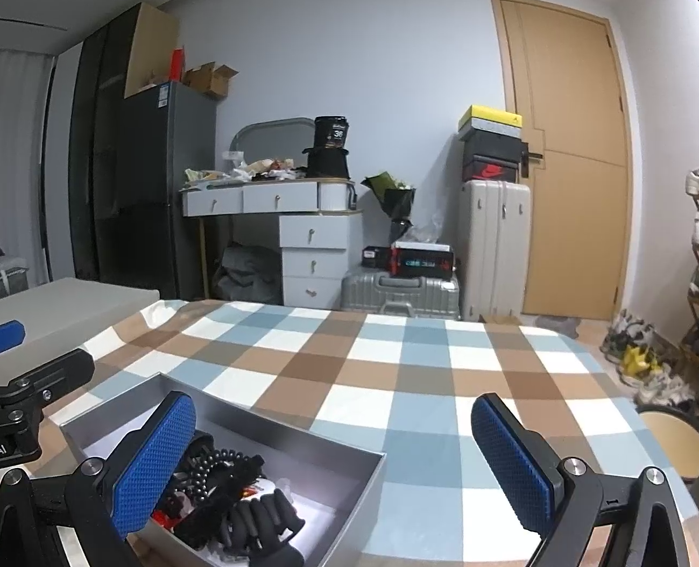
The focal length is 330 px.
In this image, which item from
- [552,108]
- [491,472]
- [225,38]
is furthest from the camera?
[225,38]

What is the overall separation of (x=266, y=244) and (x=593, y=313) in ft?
7.14

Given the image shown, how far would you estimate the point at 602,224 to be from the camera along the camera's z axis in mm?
1596

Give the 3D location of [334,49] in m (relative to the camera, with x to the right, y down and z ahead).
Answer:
(-0.077, -1.477, 1.706)

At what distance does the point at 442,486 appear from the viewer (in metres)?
0.20

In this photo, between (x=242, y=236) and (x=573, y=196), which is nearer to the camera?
(x=573, y=196)

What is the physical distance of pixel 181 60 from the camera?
1708mm

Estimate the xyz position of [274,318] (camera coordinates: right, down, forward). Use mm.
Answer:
(-121, 56, 527)

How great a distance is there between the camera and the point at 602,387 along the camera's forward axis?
300mm

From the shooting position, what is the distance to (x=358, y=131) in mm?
1813

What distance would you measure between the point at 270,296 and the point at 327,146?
0.85 m

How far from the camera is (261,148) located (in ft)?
6.24

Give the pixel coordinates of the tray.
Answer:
[357, 484]

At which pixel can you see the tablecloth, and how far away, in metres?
[433, 371], 0.368 metres

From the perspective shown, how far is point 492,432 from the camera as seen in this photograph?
8.6 cm

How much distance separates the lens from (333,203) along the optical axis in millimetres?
1527

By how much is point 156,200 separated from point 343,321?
5.528ft

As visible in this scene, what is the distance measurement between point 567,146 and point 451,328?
180.8 centimetres

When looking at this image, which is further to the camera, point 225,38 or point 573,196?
point 225,38
